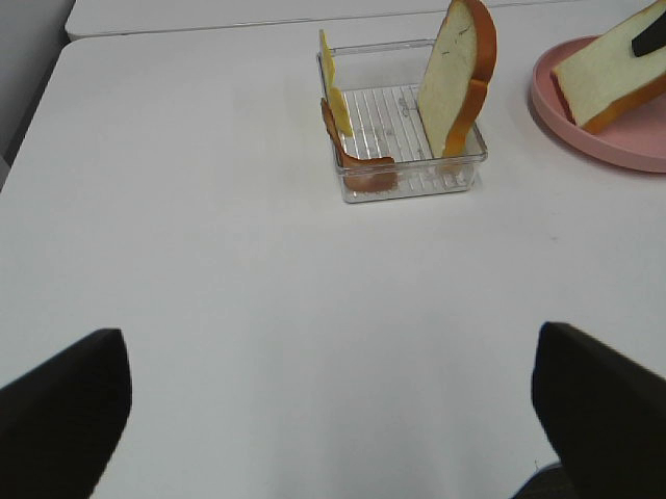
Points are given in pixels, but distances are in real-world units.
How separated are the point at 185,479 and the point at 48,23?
0.636 meters

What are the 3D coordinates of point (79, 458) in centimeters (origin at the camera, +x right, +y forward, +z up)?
(-4.8, 9.9, -4.4)

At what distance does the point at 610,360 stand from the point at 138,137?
53.2cm

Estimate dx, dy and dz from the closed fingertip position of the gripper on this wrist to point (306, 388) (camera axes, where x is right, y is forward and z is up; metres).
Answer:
(-0.017, 0.246, -0.083)

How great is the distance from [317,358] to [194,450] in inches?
4.05

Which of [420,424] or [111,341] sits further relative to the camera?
[420,424]

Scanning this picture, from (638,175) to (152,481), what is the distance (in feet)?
1.595

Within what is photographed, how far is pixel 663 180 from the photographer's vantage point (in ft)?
1.599

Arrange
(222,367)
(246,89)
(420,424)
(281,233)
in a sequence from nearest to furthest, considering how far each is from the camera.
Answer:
(420,424), (222,367), (281,233), (246,89)

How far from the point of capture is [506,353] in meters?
0.379

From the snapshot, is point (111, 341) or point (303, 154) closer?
point (111, 341)

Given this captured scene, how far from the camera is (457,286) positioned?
418 millimetres

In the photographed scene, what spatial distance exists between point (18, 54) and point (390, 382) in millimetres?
587

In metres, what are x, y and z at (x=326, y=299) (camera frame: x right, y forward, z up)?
(-0.004, 0.413, -0.059)

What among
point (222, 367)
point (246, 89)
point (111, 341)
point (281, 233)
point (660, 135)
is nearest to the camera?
point (111, 341)

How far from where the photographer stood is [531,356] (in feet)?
1.240

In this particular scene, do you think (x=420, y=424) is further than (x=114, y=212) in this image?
No

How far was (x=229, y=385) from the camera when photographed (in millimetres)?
370

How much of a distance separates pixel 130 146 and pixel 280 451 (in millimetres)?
354

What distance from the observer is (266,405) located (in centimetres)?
35.9

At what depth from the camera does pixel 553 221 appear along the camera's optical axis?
1.508ft

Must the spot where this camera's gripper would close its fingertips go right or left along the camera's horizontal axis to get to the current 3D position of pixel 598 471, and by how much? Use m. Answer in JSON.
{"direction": "right", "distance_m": 0.050}

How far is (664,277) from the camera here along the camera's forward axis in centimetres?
41.8

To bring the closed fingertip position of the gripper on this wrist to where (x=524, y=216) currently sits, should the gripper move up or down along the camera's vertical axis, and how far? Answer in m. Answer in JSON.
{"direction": "up", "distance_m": 0.041}

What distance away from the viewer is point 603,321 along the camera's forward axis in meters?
0.394

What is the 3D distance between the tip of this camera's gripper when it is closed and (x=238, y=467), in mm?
253

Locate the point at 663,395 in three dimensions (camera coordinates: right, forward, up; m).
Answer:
(0.055, 0.086, -0.028)
